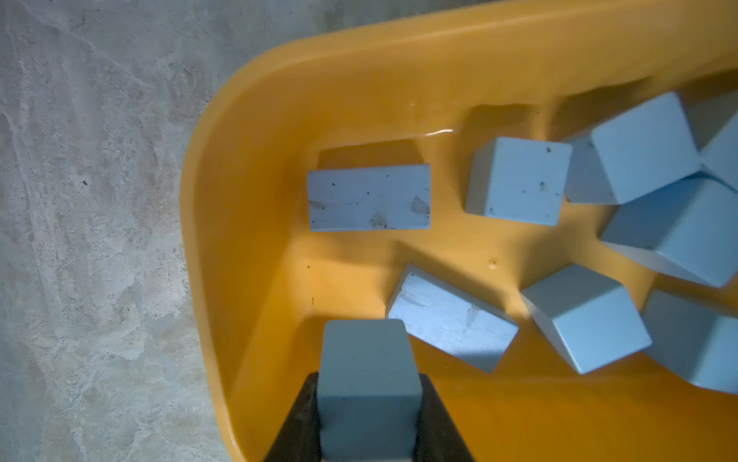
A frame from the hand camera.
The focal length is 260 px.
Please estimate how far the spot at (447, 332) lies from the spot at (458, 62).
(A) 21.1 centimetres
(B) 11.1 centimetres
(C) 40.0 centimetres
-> B
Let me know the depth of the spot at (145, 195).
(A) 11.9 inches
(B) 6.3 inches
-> B
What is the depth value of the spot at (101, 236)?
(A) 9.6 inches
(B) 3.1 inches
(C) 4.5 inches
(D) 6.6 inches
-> D
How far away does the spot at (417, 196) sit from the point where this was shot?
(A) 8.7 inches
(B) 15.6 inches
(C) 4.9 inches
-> C
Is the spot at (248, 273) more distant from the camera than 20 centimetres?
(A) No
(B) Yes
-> A
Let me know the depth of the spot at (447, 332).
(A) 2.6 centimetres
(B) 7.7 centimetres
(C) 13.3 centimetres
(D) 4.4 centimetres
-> C
